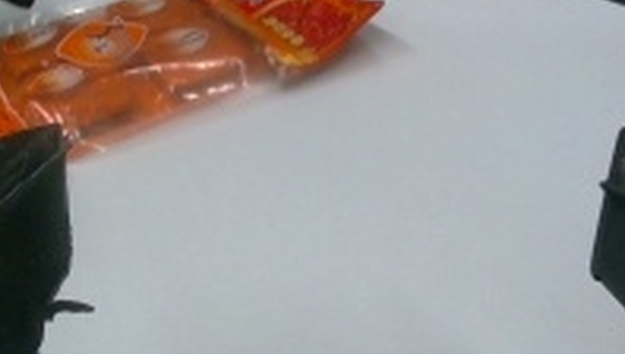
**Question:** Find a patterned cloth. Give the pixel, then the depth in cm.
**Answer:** not in the image

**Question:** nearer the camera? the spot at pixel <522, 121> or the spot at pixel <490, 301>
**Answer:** spot at pixel <490, 301>

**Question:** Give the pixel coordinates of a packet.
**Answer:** <149, 48>

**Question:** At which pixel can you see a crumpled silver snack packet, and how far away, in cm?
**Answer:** not visible

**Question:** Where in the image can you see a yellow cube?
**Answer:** yellow cube not visible

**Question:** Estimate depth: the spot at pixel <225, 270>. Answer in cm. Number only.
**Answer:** 31.4

